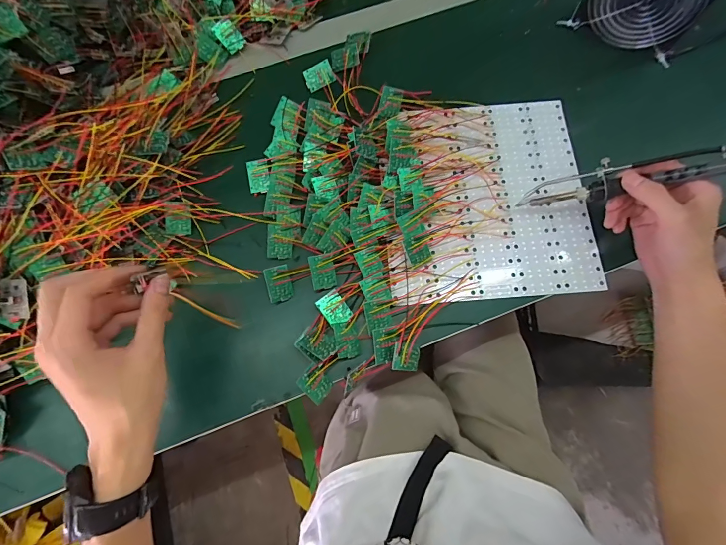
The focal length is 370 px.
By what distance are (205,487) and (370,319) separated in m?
0.942

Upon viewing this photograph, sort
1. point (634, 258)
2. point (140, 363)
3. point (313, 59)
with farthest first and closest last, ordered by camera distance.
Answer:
point (313, 59)
point (634, 258)
point (140, 363)

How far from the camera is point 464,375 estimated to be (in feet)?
1.652

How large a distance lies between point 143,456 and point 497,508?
1.236 ft

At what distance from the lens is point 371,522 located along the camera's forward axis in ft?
1.371

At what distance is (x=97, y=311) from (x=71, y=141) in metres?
0.188

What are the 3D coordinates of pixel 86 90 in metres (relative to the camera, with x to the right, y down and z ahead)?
(-0.331, -0.218, 0.446)

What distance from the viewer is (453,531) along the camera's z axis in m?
0.403

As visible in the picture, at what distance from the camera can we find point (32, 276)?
1.131 feet

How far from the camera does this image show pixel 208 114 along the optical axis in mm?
453

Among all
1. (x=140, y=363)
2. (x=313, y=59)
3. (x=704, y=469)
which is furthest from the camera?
(x=313, y=59)

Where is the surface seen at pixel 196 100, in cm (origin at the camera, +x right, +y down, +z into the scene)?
(-20.3, -21.1, 45.5)

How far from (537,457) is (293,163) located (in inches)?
18.38

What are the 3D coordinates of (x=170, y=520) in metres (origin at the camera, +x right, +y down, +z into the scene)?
(-0.510, 0.658, 0.989)

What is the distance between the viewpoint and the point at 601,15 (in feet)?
1.475

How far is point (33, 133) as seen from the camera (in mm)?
350

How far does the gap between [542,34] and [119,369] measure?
58.3cm

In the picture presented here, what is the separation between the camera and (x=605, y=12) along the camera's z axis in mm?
445

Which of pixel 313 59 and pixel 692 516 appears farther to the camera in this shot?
pixel 313 59

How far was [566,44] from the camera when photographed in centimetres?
46.6

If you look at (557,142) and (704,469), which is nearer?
(704,469)

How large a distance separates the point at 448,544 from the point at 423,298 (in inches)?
10.27

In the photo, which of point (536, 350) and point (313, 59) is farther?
point (536, 350)
